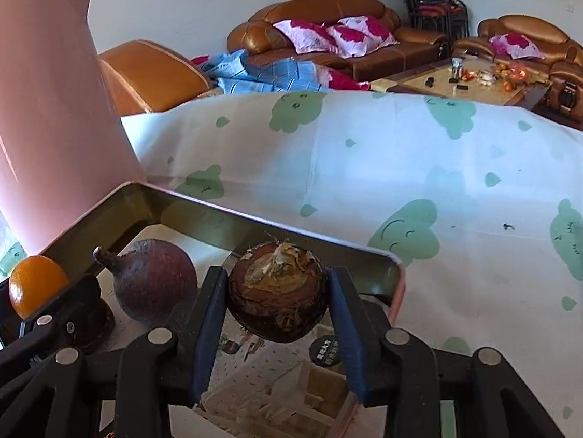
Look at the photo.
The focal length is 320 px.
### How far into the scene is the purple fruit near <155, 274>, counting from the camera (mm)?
149

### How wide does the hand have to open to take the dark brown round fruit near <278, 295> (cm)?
3.8

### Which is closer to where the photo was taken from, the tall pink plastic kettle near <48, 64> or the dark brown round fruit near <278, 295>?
dark brown round fruit

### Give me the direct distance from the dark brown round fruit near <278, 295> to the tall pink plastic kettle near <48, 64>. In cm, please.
19.6

